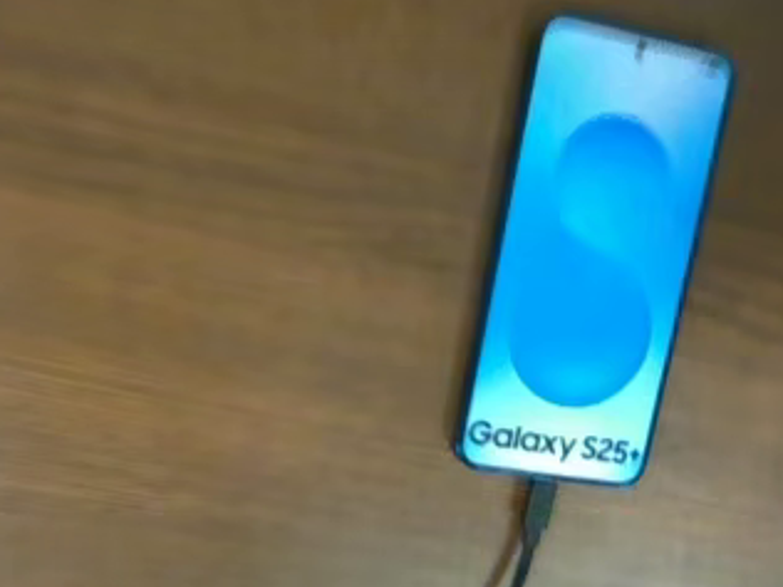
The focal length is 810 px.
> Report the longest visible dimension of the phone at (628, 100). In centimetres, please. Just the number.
15.7
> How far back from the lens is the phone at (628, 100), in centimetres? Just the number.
27.6
